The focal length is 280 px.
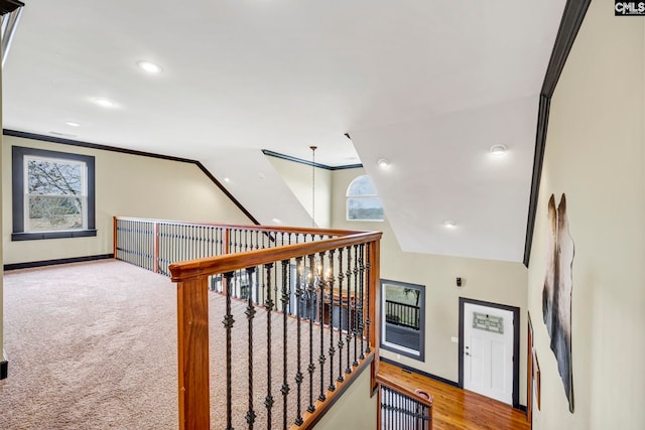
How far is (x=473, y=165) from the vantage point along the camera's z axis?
3592 mm

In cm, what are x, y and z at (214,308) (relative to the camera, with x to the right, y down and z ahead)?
(-113, 98, 288)

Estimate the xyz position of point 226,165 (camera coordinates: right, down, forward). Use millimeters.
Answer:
(-2202, -1130, 6312)

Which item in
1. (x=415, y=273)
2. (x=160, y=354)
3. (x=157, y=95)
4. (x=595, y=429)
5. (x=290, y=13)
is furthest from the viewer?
(x=415, y=273)

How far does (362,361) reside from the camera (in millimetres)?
2121

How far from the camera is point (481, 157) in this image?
136 inches

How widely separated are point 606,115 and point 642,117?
383 millimetres

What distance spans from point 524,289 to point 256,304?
15.8 feet

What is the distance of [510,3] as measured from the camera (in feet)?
5.12

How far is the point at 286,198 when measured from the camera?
646 centimetres

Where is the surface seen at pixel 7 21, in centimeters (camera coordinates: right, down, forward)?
(-202, -124, 177)

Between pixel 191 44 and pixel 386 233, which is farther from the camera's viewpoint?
pixel 386 233

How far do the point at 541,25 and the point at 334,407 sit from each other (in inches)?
108

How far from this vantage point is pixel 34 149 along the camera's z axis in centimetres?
442

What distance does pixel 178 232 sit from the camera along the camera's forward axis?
17.9 ft

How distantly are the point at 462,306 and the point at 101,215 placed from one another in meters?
7.18

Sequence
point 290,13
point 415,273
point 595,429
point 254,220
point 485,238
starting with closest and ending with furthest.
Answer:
point 595,429
point 290,13
point 485,238
point 415,273
point 254,220

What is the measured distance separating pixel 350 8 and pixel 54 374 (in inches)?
115

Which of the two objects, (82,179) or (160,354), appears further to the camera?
(82,179)

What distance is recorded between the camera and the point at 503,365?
5.16 m

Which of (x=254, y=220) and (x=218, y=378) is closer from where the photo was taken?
(x=218, y=378)

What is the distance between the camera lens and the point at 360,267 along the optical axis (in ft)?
7.11

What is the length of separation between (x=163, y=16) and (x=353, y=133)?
264cm
